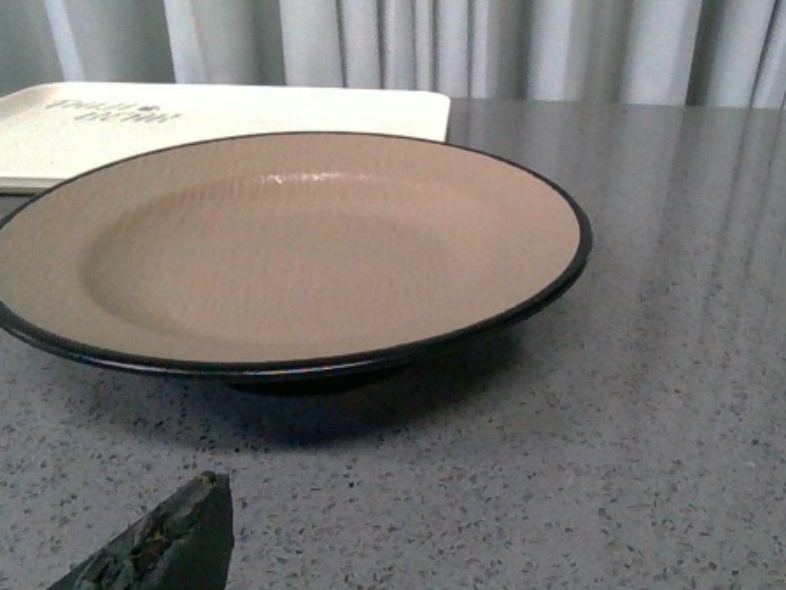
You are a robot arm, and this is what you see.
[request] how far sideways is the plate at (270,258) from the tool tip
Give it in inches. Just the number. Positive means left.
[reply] 3.3
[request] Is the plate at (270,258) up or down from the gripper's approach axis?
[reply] down
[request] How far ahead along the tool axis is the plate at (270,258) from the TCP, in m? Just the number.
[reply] 0.202
